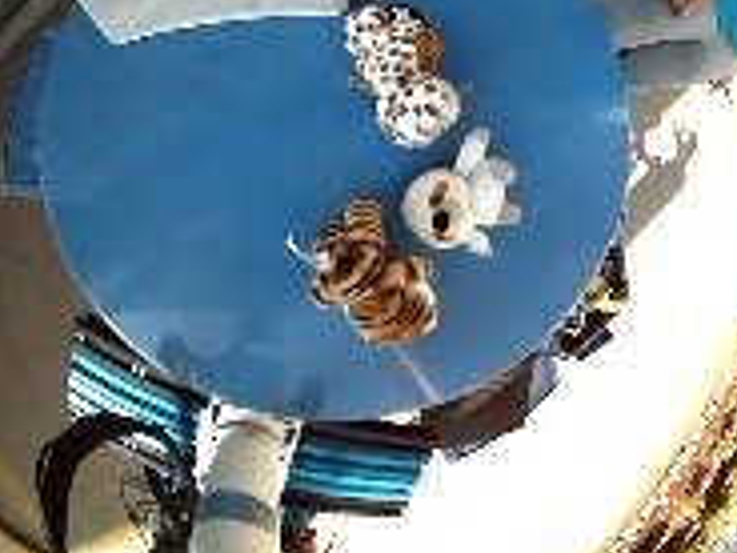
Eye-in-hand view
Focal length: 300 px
what depth is pixel [258, 490] at
Tell me briefly. -> From the lens, pixel [258, 490] is about 1.0 feet away.
Is pixel [634, 242] less than 10 feet out from the lens? Yes or no? -> yes
How far is pixel [650, 130] from where the picture was taken? Tell me briefly. -> The range from the camera to pixel [650, 130] is 4.8 feet.
